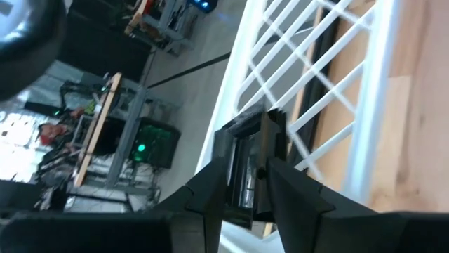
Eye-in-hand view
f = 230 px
jaw tip to the white rack at <377, 23> distance	9.5 centimetres
